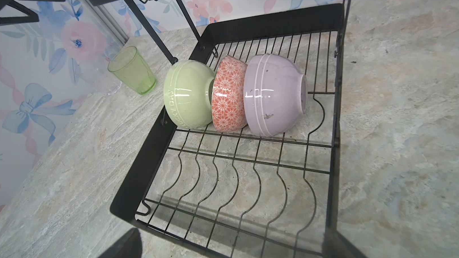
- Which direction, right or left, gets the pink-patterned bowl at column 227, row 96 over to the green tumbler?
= left
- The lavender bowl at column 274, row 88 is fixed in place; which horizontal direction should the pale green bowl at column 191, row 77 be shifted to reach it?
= right
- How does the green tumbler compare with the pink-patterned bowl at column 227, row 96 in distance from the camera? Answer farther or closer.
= farther
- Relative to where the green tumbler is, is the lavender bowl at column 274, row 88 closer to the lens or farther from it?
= closer
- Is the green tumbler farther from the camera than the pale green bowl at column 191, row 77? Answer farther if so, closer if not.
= farther
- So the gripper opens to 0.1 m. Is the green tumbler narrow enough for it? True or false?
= true
